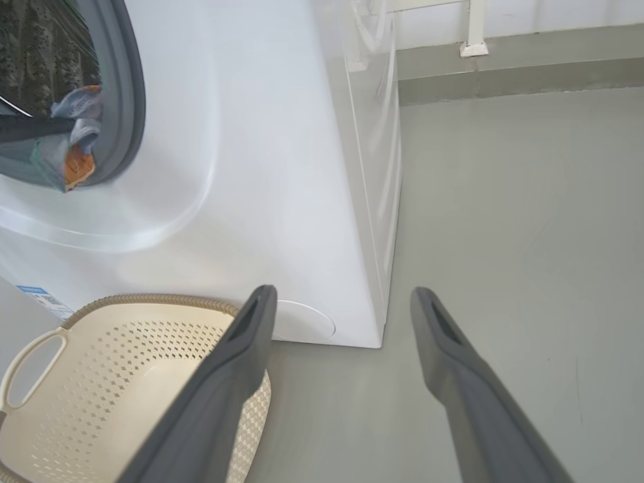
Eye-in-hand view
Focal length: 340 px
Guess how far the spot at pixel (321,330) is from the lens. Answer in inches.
Close to 17.0 inches.

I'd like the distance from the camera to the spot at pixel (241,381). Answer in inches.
The spot at pixel (241,381) sits about 2.9 inches away.

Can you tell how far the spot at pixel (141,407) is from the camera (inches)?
19.7 inches.

